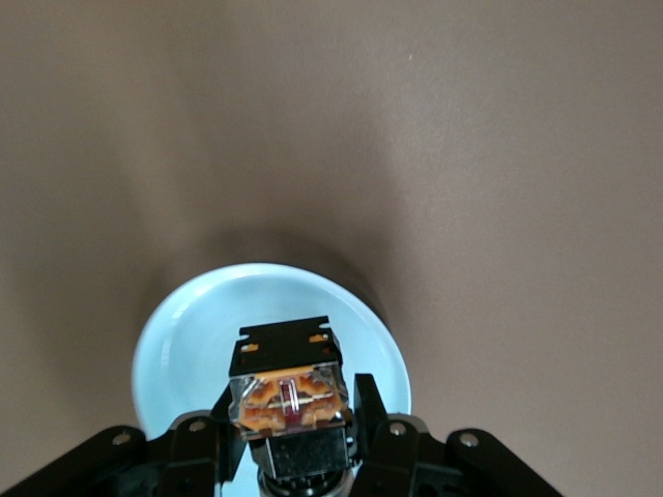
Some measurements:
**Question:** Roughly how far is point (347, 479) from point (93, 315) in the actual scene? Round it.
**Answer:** 23 cm

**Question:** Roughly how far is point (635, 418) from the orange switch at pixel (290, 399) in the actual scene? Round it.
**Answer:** 26 cm

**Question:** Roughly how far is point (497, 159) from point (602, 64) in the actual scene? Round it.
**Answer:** 7 cm

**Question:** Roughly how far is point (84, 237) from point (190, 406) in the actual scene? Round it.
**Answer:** 14 cm

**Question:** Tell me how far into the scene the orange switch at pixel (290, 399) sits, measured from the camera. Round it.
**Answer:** 12 cm

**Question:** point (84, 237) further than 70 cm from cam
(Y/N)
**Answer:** N

